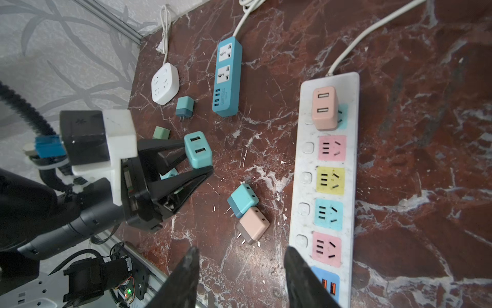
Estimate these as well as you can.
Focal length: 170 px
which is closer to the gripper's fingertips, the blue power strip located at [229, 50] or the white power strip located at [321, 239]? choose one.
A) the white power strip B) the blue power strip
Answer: A
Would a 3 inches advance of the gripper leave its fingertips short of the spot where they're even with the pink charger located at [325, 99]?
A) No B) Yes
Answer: B
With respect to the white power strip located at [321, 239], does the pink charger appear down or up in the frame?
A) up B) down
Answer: A
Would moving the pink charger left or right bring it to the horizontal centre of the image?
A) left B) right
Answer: A
